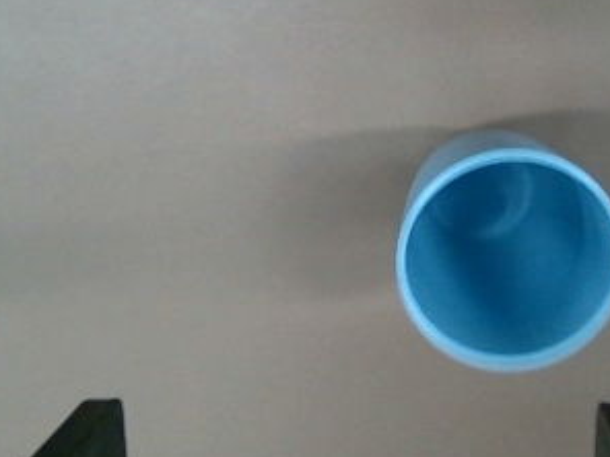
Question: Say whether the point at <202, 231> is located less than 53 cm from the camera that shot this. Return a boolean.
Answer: true

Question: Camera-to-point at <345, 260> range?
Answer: about 37.2 cm

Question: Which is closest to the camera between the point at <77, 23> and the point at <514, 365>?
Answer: the point at <514, 365>

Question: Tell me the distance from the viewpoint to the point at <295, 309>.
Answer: about 38.2 cm

